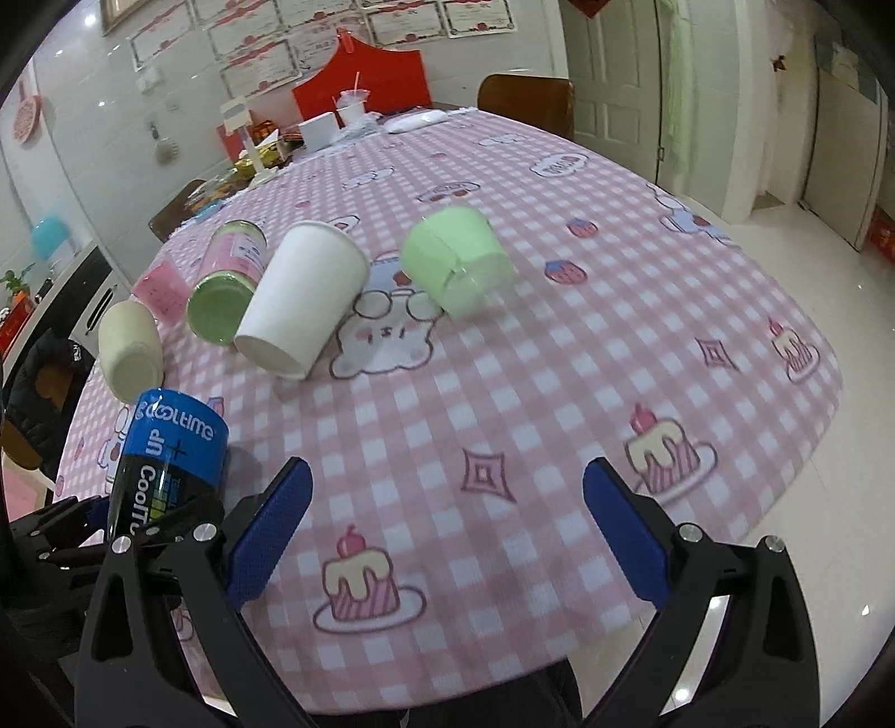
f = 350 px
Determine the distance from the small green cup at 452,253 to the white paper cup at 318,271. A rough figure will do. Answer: Looks like 8 centimetres.
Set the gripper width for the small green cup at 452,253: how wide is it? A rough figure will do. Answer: Something like 6 centimetres.
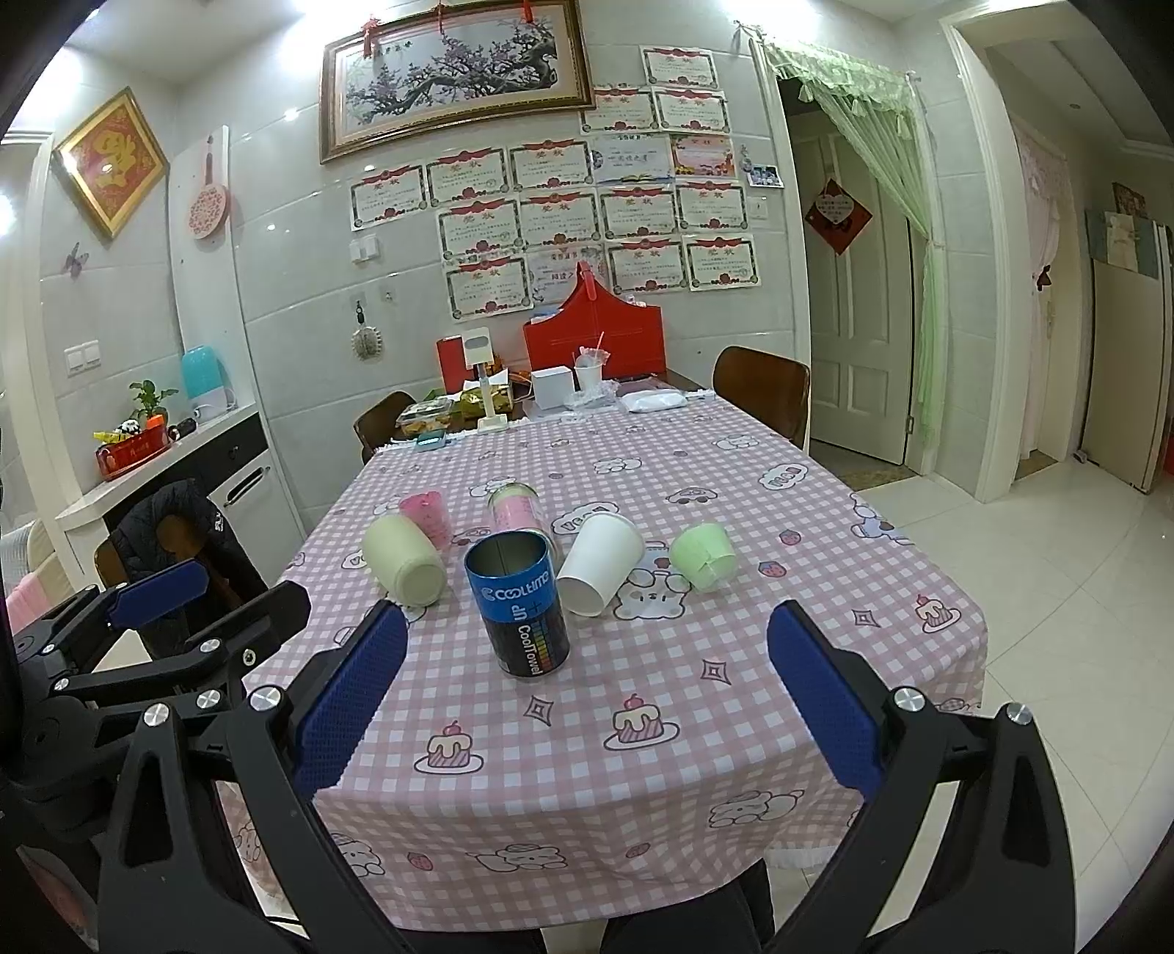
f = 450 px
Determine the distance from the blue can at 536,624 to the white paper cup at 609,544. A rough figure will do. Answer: Looks like 13 centimetres.
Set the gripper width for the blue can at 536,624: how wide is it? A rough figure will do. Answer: Something like 6 centimetres.
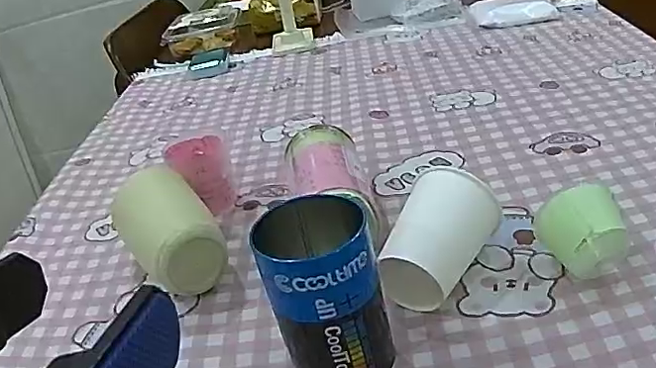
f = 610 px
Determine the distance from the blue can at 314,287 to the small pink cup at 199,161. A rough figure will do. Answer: Looks like 28 centimetres.
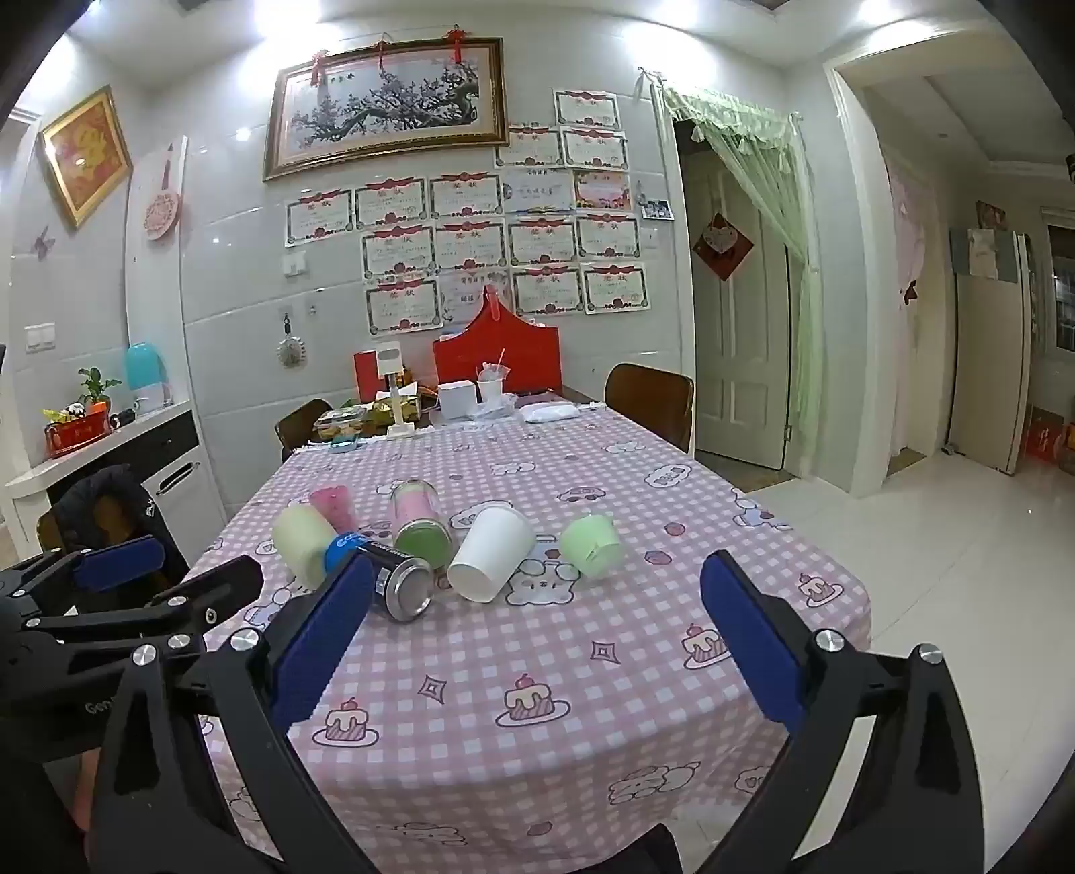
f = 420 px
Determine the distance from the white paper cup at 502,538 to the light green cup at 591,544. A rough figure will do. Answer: Looks like 9 centimetres.
